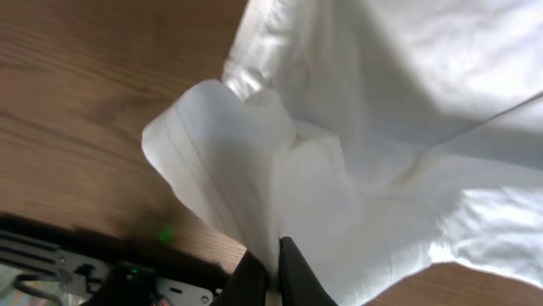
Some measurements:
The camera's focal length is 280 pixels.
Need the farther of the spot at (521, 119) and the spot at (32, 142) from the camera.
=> The spot at (32, 142).
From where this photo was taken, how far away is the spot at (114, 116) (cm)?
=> 29.2 centimetres.
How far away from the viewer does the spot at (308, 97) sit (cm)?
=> 25.5 centimetres.
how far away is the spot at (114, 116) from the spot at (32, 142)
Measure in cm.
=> 11.7 centimetres.
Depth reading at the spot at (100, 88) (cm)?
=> 28.4 centimetres.
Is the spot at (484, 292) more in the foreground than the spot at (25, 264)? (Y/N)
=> Y.
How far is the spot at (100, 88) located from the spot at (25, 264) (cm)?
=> 26.0 centimetres.
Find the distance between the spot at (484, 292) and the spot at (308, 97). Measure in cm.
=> 28.8 centimetres.
